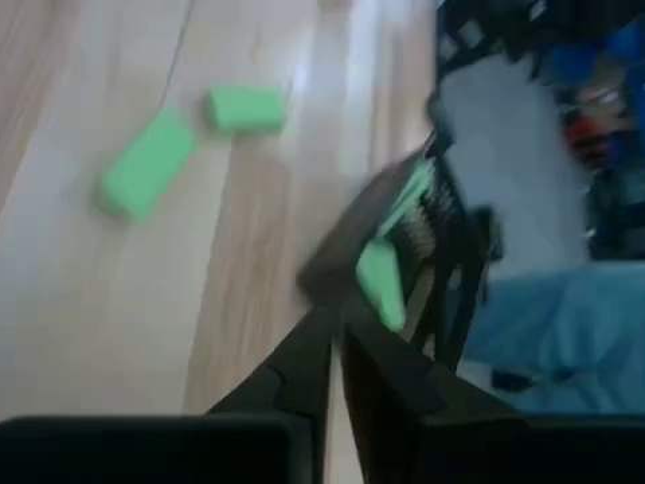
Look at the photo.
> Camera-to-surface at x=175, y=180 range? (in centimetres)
The surface at x=175, y=180 appears at a camera distance of 20.0 cm.
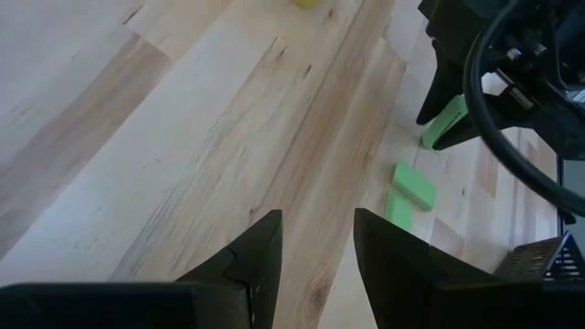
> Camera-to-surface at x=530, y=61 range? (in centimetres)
The surface at x=530, y=61 appears at a camera distance of 19.3 cm.
